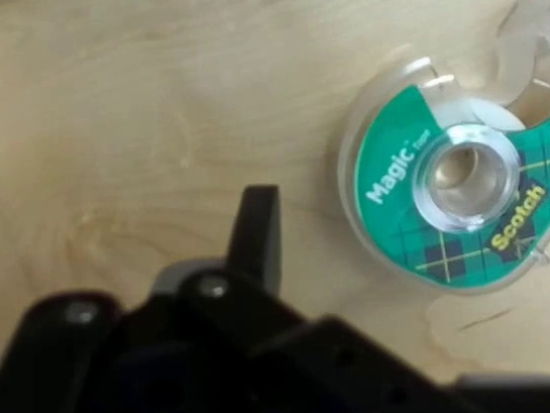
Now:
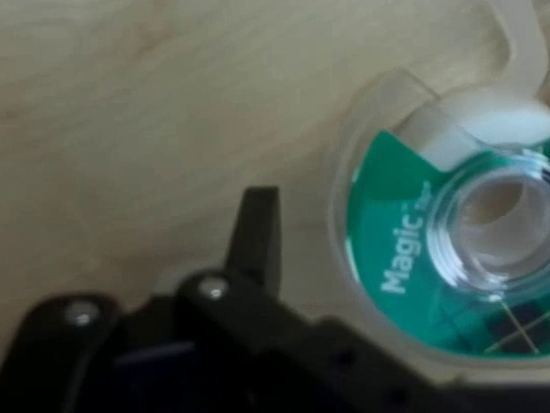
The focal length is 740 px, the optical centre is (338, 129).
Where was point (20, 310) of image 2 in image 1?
[123, 192]
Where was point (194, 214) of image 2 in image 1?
[272, 134]
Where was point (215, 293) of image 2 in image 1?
on the gripper
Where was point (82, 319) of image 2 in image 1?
on the gripper
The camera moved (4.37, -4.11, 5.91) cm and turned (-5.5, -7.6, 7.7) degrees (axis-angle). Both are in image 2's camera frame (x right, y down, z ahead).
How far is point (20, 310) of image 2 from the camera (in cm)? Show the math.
In image 1: (123, 192)
Lens distortion: small
Without the rotation = (123, 192) rotated by (5.5, 7.6, -7.7) degrees = (232, 141)
Shift in x = 232 − 20 = 212 px
Pixels from centre = 232 − 338 = -106 px
Depth = (focal length × move right − pixels from centre × move ahead) ÷ shift = (740 × 4.37 − (-106) × 5.91) ÷ 212 = (3233.8 − (-626.46)) ÷ 212 = 3860.26 ÷ 212 = 18.2 cm
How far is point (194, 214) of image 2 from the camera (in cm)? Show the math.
In image 1: (272, 134)
Lens distortion: small
Without the rotation = (272, 134) rotated by (5.5, 7.6, -7.7) degrees = (367, 65)
Shift in x = 367 − 194 = 173 px
Pixels from centre = 367 − 338 = 29 px
Depth = (focal length × move right − pixels from centre × move ahead) ÷ shift = (740 × 4.37 − 29 × 5.91) ÷ 173 = (3233.8 − 171.39) ÷ 173 = 3062.41 ÷ 173 = 17.7 cm
